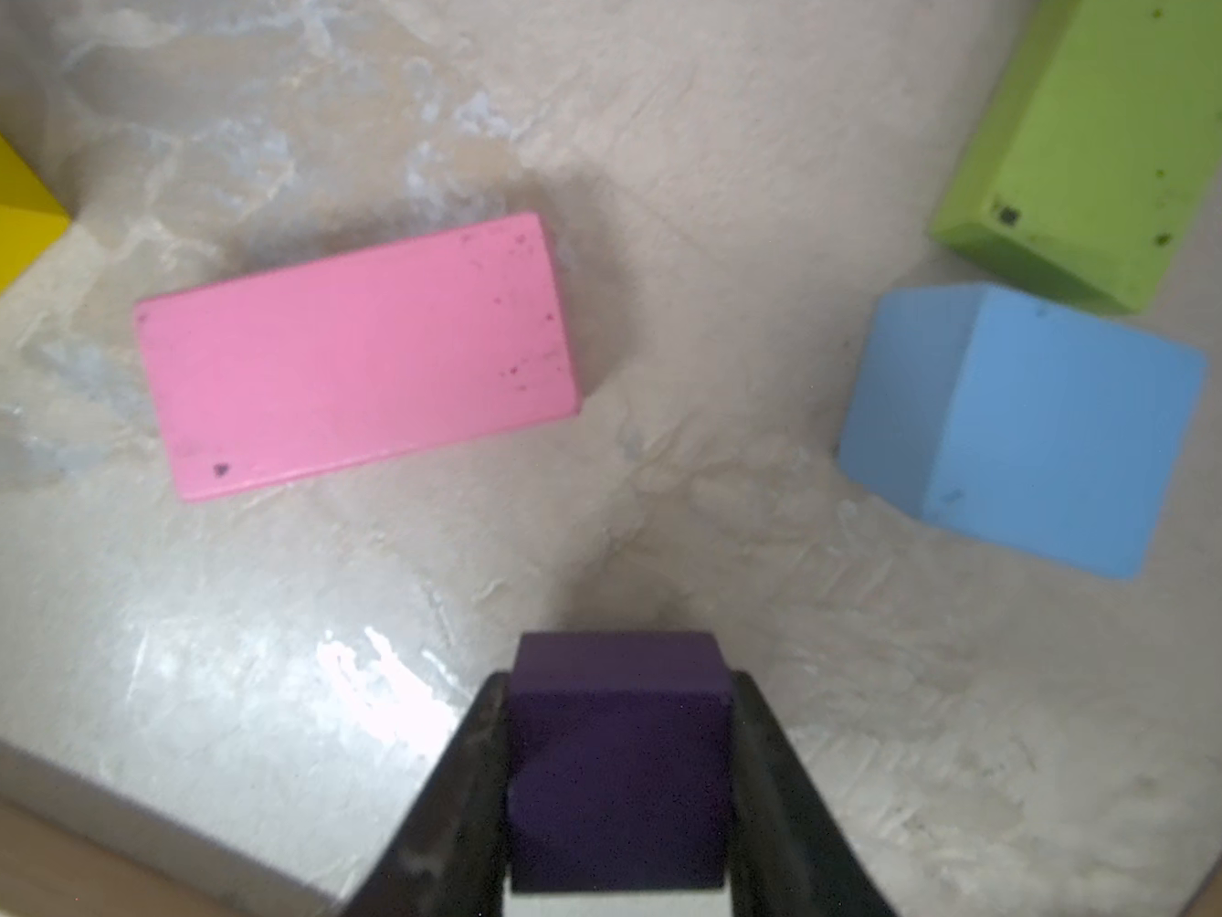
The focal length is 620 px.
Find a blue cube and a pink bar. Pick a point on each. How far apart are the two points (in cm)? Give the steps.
Blue cube: pixel (1025, 423), depth ≈ 7.9 cm
Pink bar: pixel (358, 359), depth ≈ 9.1 cm
Difference in the image plane ≈ 9.1 cm
Depth difference = 9.1 − 7.9 = 1.2 cm
Total distance = √(difference in the image plane² + depth difference²) = √(9.1² + 1.2²) = 9.2 cm
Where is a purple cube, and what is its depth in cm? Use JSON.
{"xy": [621, 774], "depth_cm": 8.6}
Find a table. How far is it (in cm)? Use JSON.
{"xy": [700, 111], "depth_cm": 10.5}
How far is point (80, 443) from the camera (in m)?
0.106
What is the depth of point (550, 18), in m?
0.103
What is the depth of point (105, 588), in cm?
10.7
